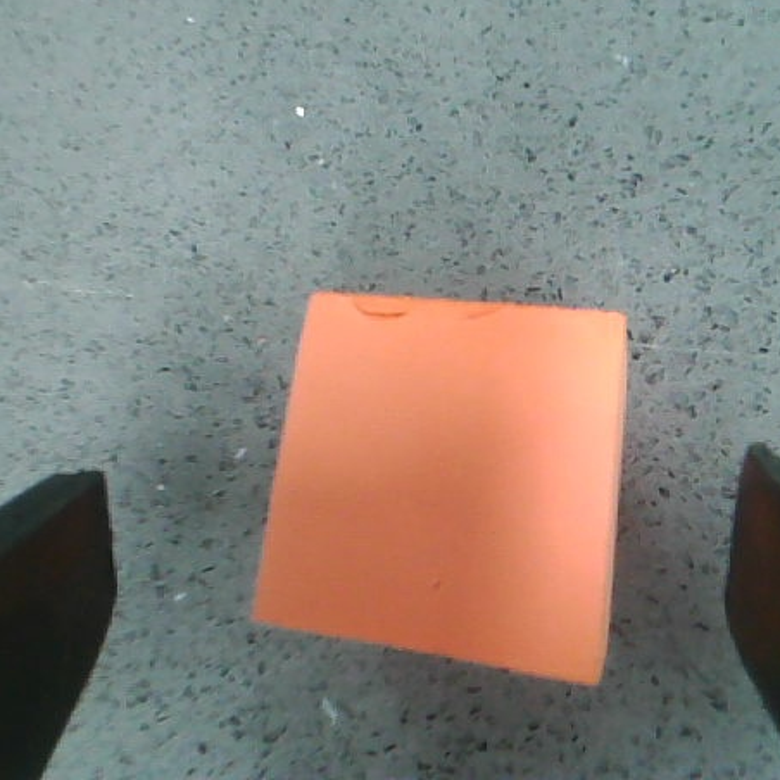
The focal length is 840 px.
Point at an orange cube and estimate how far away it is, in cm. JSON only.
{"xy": [440, 522], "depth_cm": 14.2}
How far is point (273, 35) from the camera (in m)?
0.26
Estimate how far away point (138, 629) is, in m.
0.21
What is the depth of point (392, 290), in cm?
22.3
